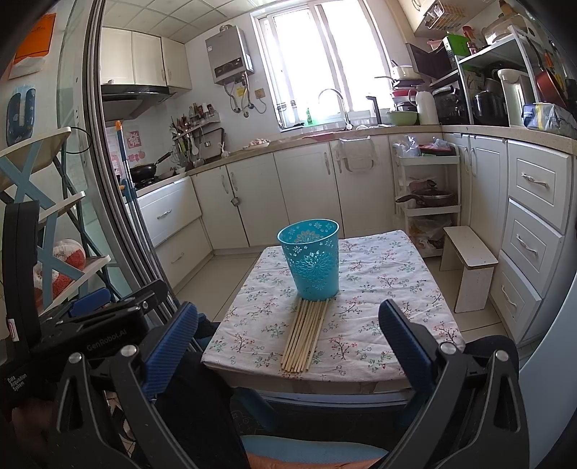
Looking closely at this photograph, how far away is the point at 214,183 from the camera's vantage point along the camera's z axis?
5.116ft

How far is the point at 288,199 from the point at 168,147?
4.839 feet

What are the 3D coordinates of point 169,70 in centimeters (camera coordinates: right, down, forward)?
(-110.4, -157.9, 136.8)

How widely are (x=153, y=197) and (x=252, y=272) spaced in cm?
99.5

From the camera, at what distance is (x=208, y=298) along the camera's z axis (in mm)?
1337

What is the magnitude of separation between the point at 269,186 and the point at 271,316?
3.737 ft

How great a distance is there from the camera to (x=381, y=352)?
318mm

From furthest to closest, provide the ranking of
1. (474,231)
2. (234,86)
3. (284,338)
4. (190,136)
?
1. (190,136)
2. (234,86)
3. (474,231)
4. (284,338)

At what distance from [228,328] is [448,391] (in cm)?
47.9

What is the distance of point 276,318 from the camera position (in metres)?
0.471

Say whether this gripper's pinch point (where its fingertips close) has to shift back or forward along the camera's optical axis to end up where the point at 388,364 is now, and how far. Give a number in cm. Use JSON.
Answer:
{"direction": "forward", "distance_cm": 16.1}

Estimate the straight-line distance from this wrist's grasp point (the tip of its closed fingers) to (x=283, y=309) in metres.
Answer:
0.384

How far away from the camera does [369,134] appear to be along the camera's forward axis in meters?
1.145

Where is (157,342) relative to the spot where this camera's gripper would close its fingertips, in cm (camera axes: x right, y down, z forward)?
(-5.7, 0.7, -5.4)

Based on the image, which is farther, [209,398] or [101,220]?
[101,220]

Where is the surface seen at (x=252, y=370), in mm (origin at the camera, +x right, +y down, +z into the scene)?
(-64, 229, 344)

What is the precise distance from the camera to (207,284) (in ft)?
4.936

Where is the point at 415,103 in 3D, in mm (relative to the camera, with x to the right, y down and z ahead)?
(828, -899, 1061)

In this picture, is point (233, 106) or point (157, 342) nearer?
point (157, 342)

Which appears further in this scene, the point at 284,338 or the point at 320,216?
the point at 320,216

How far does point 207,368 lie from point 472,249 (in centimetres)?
106.3

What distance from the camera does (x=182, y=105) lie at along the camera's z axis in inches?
70.12

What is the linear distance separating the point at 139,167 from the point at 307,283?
162.3 cm

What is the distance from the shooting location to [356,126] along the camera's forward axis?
4.950ft

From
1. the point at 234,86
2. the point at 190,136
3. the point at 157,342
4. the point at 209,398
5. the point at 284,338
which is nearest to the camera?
the point at 157,342

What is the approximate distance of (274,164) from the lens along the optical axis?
1395mm

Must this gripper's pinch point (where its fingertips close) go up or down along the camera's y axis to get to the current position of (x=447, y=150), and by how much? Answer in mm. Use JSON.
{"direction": "up", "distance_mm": 506}
